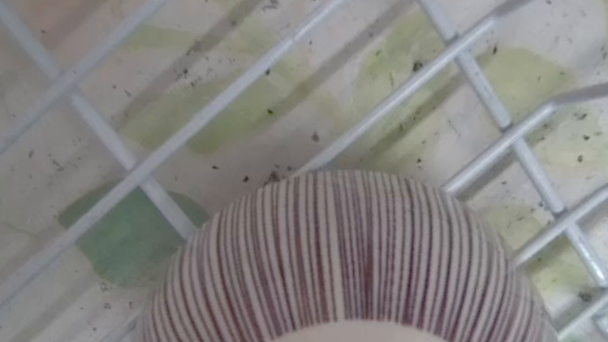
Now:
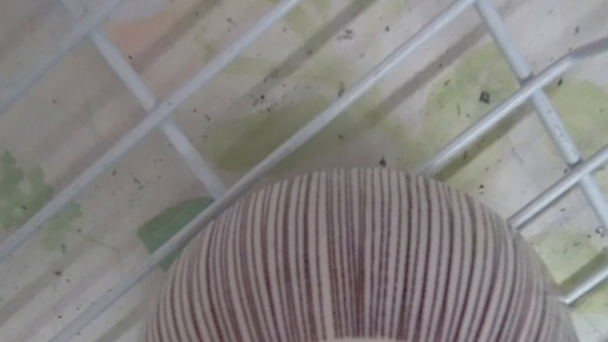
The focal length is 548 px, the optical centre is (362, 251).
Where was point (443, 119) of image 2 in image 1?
[376, 91]
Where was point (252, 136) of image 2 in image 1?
[175, 113]
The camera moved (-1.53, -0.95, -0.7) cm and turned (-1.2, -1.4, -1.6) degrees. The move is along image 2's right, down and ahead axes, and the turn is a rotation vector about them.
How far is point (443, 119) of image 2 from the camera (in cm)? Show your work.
In image 1: (376, 91)
Lens distortion: small, but non-square pixels can throw off triangulation
Depth ~ 16.4 cm
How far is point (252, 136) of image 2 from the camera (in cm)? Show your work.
In image 1: (175, 113)
Lens distortion: small, but non-square pixels can throw off triangulation
Depth ~ 16.3 cm
